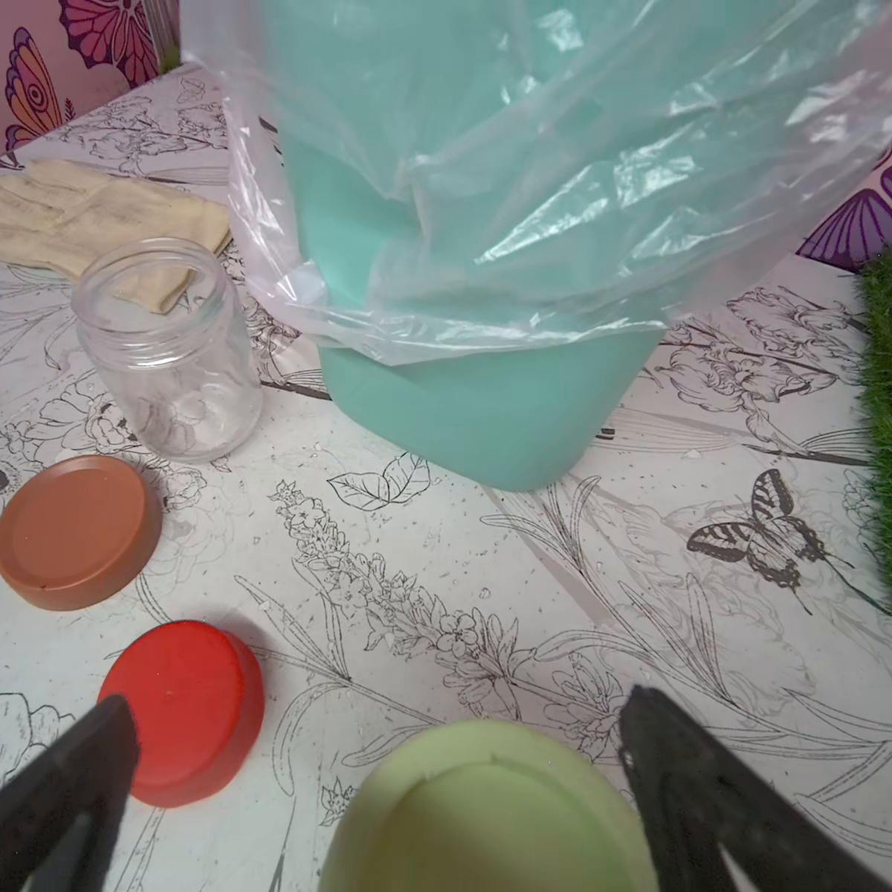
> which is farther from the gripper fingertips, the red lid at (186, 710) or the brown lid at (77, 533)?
the brown lid
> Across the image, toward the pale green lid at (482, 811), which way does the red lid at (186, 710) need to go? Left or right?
right
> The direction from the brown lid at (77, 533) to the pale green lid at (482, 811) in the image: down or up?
down
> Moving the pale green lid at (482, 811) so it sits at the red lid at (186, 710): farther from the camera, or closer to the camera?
farther
